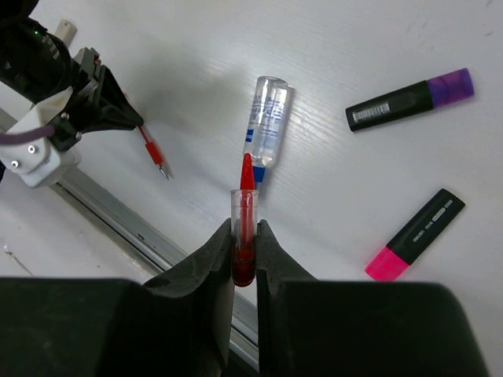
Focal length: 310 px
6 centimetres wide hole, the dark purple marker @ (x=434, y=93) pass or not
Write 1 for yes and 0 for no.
1
